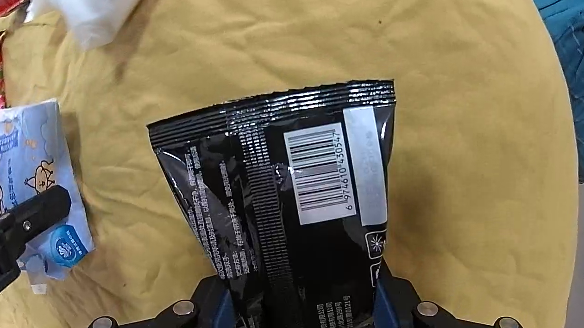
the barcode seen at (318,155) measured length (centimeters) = 2.5
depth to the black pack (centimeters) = 7.5
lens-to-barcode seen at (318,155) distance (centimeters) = 7.3
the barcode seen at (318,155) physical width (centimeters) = 1.6
